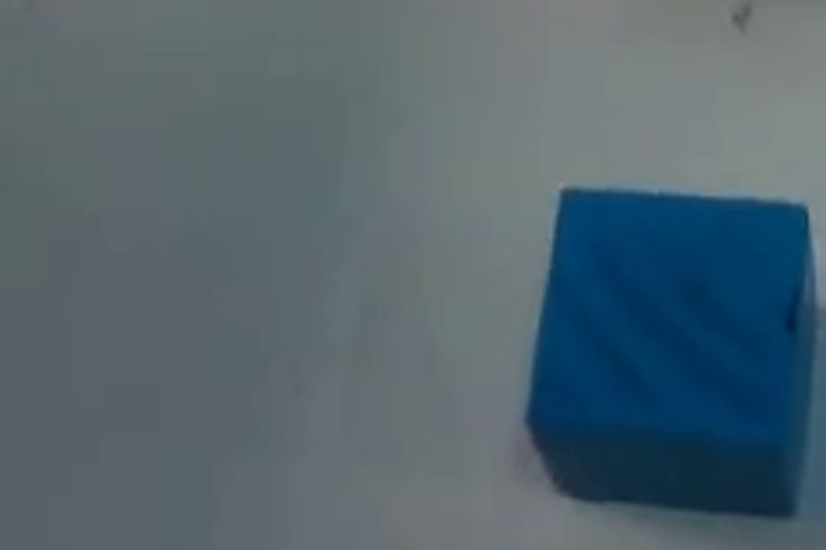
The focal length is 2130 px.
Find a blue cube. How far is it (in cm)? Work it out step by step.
Pixel: (680, 296)
Opposite edges: (661, 503), (685, 196)
Size in pixels = √((685 − 661)² + (503 − 196)²) = 308 px
Actual size ≈ 6.2 cm
Depth = focal length × actual size / size in pixels = 2130 × 6.2 / 308 = 42.9 cm
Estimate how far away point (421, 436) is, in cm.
45.0
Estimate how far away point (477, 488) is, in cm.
44.3
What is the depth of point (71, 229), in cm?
48.5
